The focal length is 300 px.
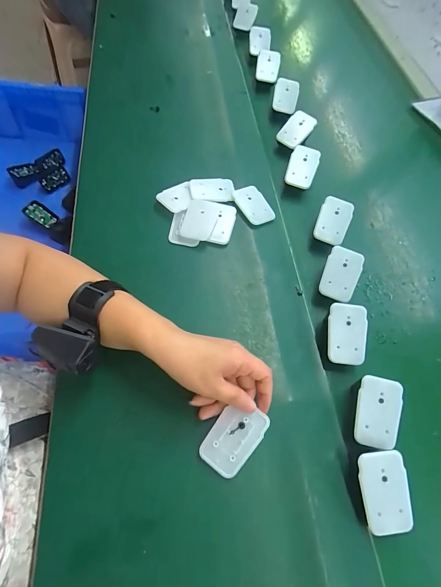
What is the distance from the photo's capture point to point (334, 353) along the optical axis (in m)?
0.35

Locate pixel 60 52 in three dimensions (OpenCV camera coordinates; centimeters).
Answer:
(-59.3, -89.5, 111.4)

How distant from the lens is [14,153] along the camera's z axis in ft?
2.29

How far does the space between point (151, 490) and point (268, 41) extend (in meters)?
0.75

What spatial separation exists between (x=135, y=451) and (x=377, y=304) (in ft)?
1.14

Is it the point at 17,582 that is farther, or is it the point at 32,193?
the point at 32,193

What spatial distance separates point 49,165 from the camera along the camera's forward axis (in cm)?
70.4

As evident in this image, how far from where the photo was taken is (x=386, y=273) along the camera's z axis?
16.75 inches

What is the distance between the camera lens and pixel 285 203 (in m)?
0.48

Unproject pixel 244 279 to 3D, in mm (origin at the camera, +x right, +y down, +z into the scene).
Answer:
(32, -18, 395)

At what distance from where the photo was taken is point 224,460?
0.29 metres

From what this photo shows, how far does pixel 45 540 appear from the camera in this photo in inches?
10.57

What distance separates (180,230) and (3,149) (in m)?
0.59

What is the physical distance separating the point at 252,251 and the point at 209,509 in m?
0.30

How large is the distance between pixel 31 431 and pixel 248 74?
0.69 m

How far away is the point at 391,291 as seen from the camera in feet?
1.36

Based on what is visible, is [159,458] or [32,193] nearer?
[159,458]

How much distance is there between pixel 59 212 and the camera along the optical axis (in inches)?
26.60

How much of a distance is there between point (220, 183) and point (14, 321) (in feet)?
1.21

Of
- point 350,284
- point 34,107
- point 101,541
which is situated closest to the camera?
point 101,541

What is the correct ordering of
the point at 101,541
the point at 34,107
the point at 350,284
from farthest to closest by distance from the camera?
the point at 34,107
the point at 350,284
the point at 101,541

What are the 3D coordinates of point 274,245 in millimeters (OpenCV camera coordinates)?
(74, -67, 416)

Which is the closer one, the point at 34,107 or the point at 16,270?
the point at 16,270
